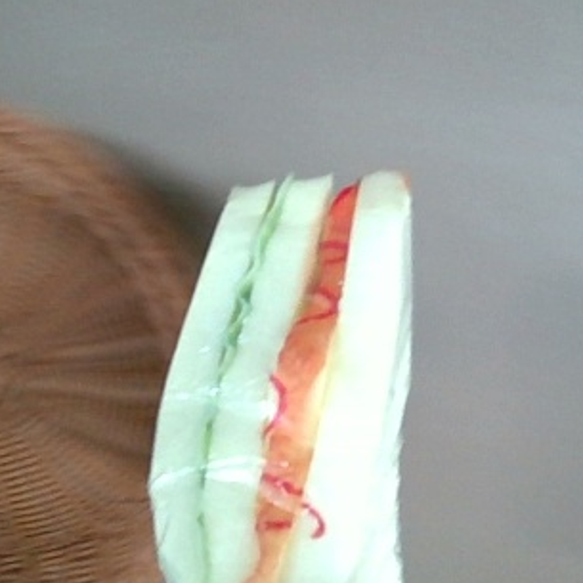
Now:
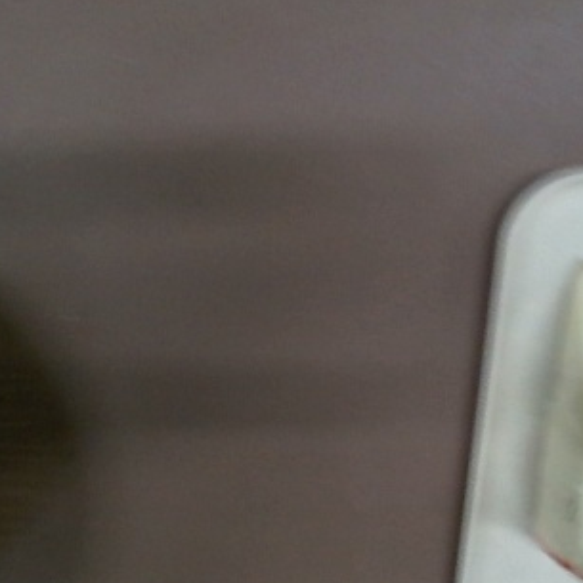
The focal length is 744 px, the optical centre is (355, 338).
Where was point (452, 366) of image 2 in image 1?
out of view
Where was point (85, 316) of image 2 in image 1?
hidden
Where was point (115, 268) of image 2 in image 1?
hidden
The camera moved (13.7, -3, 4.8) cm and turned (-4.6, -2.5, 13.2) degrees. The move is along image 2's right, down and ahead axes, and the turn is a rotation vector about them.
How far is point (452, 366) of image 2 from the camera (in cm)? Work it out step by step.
In image 1: out of view, so can't triangulate
Estimated depth ~ 34.6 cm
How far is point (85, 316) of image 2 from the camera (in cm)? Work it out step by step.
In image 1: hidden, so can't triangulate
Estimated depth ~ 34.8 cm
